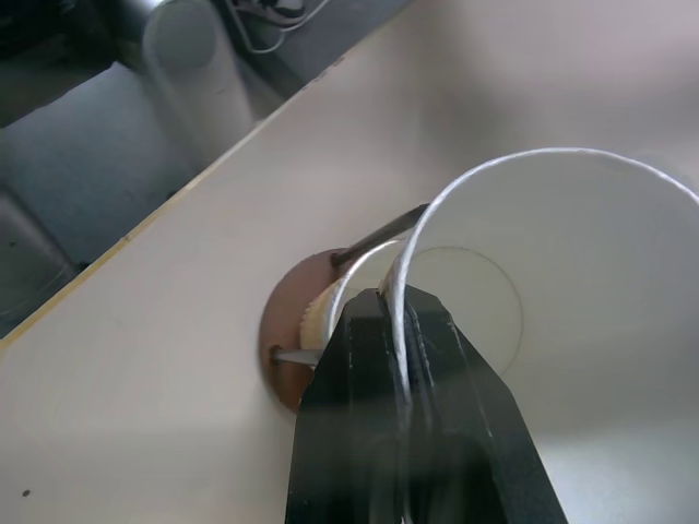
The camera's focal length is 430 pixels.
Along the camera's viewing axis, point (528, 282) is 13.5 centimetres out.
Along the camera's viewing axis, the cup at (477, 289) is 15.5 centimetres out.
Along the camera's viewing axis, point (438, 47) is 31.3 centimetres out.
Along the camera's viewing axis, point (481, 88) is 31.6 centimetres out.
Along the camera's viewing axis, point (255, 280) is 23.8 centimetres out.
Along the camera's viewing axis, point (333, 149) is 26.9 centimetres out.
